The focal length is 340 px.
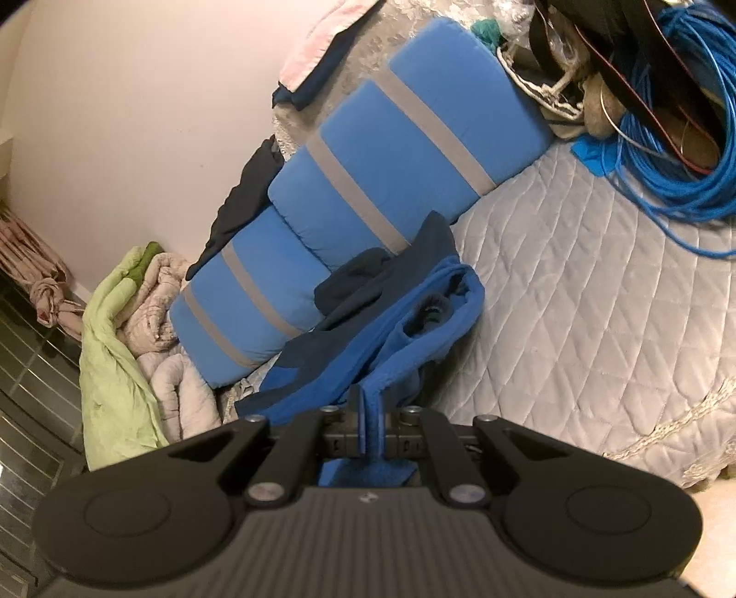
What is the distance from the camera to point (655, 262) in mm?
274

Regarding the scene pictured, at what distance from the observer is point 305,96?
65.0cm

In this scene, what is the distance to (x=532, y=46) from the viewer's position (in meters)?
0.39

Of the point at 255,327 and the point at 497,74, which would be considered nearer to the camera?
the point at 497,74

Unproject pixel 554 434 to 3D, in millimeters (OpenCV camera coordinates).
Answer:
(182, 120, 287)

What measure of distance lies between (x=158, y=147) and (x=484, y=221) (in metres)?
1.06

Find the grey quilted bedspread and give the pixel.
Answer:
[597,322]

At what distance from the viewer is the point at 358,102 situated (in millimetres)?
589

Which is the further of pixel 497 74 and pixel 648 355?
pixel 497 74

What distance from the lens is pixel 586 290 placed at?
1.098 feet

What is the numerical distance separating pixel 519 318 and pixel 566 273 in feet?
0.28

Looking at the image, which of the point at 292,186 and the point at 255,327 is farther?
the point at 255,327

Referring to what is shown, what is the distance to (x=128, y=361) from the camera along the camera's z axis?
2.721 feet

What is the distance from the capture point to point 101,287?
903mm

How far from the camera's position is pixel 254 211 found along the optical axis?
0.78 metres

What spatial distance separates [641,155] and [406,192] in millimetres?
443

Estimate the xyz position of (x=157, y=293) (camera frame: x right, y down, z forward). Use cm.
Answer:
(-76.2, -7.2, 106.2)

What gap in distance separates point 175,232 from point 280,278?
674 mm
